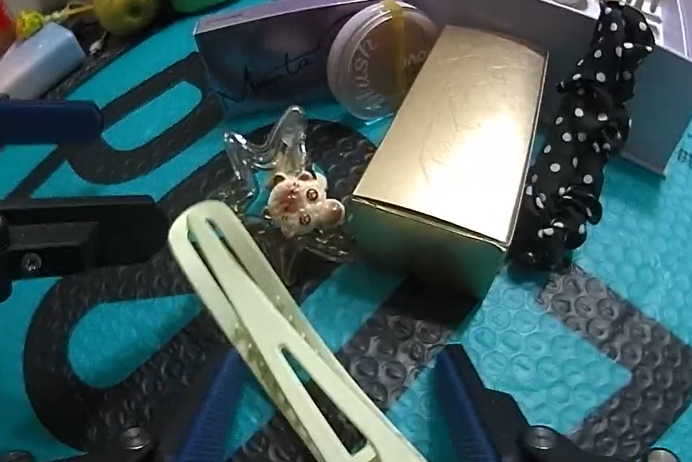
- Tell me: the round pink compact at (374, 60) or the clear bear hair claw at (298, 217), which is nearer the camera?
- Looks like the clear bear hair claw.
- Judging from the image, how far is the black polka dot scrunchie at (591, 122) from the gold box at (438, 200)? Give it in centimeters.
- The distance is about 6.2 centimeters.
